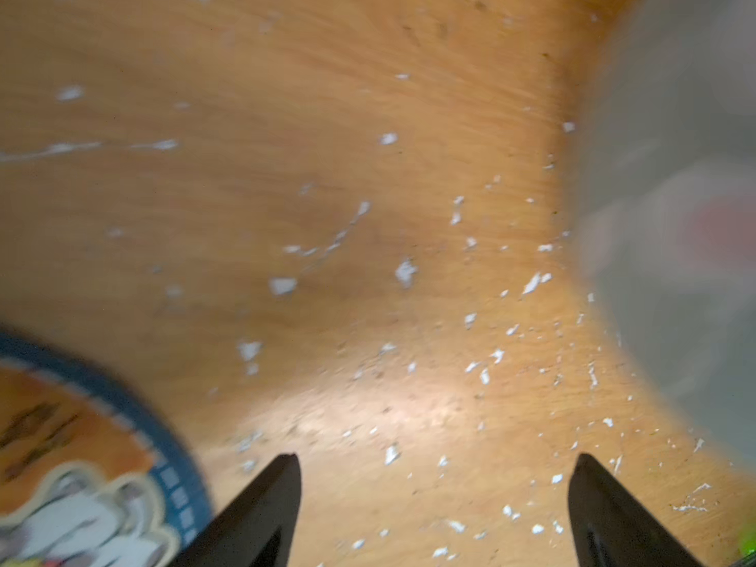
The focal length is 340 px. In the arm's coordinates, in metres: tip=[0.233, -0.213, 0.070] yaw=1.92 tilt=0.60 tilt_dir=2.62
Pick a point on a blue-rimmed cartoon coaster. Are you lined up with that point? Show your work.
Blue-rimmed cartoon coaster: at (29, 445)
Where the gripper would land, going straight down: (354, 386)
Gap right in the image ≈ -0.101 m
Gap up in the image ≈ 0.001 m
Image right, in the arm's axes = (cos(yaw), sin(yaw)) = (cos(1.92), sin(1.92)) = (-0.342, 0.940)
Image up, in the arm's axes = (-sin(yaw), cos(yaw)) = (-0.940, -0.342)
Move = gap right · image right + gap up · image up = -0.101 · (-0.342, 0.940) + 0.001 · (-0.940, -0.342) = (0.034, -0.095) m
Goal = tip + move = (0.233, -0.213) + (0.034, -0.095) = (0.267, -0.308) m
Distance to move = √(0.034² + (-0.095)²) = 0.101 m
Lined up (within 0.02 m)? 0.101 ≥ 0.02, so no
